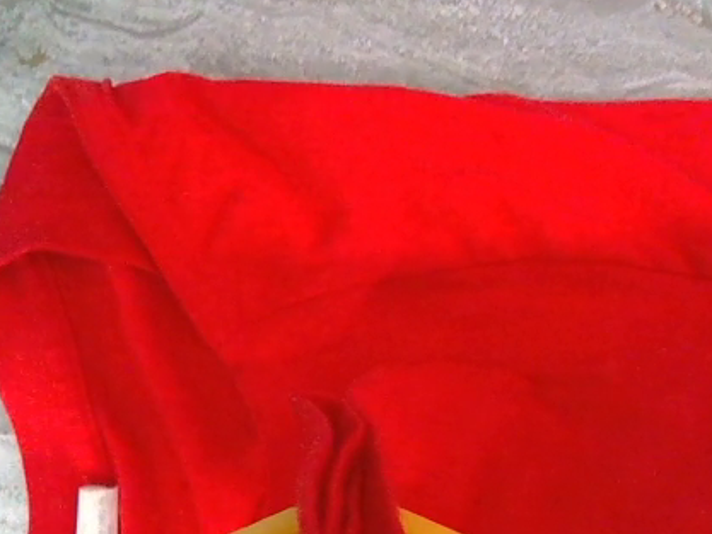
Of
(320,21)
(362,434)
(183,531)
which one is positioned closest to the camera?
(362,434)

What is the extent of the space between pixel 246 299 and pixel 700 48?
0.564 ft

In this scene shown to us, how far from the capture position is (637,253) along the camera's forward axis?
21.5 cm

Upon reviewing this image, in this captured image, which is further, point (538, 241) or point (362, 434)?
point (538, 241)

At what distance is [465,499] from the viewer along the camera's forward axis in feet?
0.649

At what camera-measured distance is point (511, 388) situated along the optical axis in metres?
0.207

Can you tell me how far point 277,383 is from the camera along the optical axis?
0.197 meters

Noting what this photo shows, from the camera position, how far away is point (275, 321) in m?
0.199

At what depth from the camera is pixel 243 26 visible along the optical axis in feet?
0.711

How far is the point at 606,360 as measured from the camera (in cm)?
20.9

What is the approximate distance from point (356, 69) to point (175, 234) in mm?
79

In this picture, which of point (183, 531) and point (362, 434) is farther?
point (183, 531)

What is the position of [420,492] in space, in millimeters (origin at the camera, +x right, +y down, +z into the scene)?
(19, 66, 196)

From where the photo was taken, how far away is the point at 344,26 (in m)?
0.219

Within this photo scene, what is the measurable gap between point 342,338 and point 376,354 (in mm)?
11

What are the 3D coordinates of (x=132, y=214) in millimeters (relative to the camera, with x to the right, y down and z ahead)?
(-65, -15, 192)

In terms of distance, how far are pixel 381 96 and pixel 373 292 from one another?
0.200 ft

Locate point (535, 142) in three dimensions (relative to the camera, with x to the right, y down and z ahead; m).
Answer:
(0.055, -0.038, 0.210)

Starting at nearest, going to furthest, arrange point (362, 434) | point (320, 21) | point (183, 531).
point (362, 434), point (183, 531), point (320, 21)

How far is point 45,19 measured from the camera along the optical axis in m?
0.212

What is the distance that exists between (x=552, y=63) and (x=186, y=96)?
118mm

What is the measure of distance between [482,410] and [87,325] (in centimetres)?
12.2
